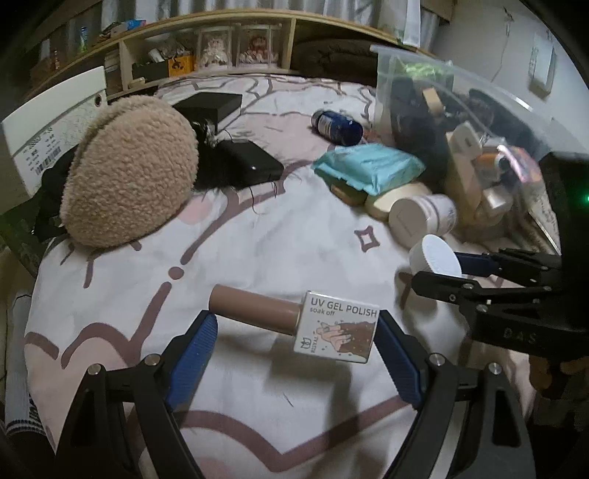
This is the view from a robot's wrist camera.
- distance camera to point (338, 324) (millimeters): 100
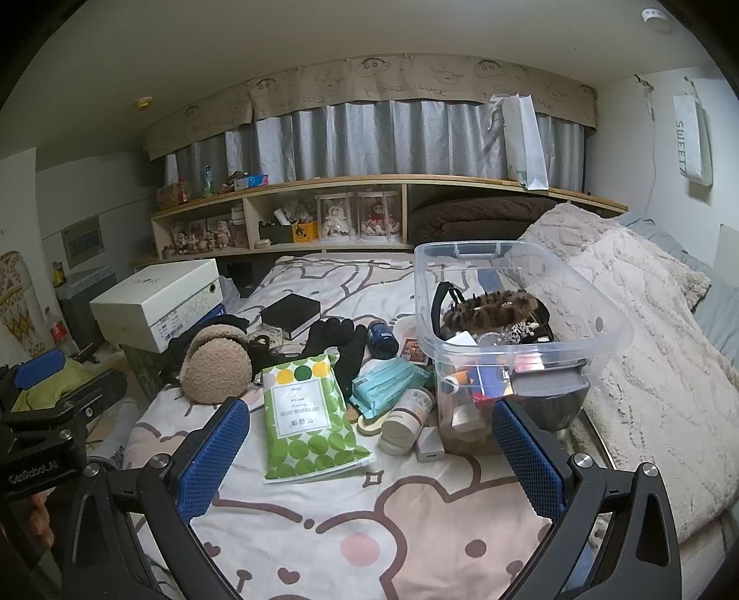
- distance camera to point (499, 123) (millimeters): 1007
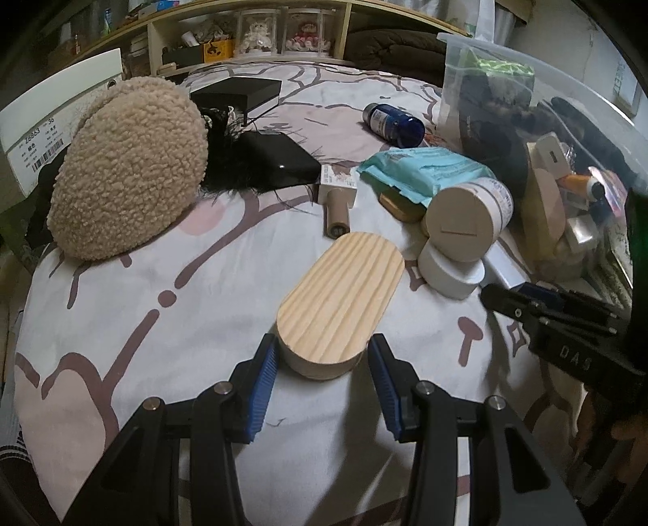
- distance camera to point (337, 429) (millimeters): 101
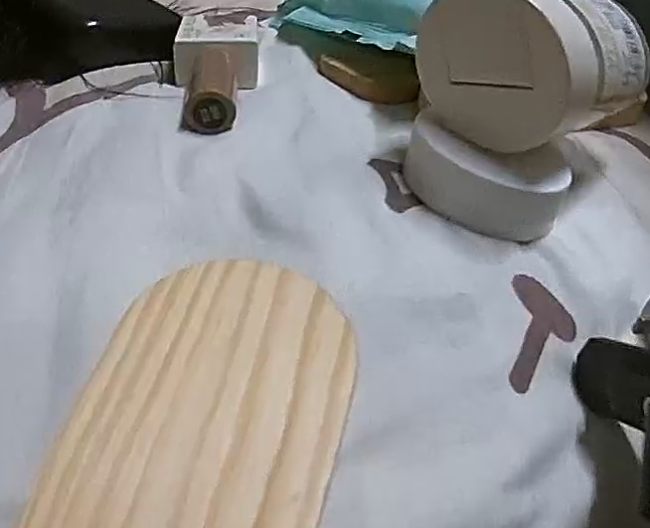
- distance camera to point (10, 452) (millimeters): 100
